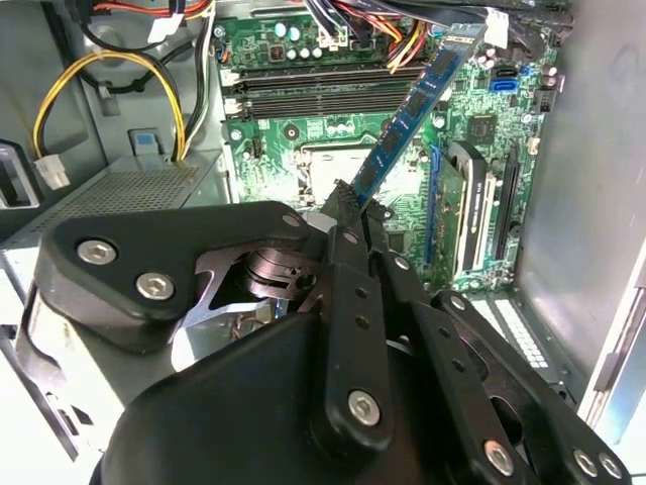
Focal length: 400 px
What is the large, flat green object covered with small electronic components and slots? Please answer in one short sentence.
It is a computer motherboard.
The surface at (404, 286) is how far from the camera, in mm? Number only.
114
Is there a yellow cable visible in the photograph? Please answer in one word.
Yes
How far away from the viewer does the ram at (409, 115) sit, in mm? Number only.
158
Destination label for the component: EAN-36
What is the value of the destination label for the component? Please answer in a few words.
EAN-36
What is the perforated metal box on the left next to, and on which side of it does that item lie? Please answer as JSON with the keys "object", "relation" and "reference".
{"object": "perforated metal box", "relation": "to the left of", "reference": "green circuit board"}
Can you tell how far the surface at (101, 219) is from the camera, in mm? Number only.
79
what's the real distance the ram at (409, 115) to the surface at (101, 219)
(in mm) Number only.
120
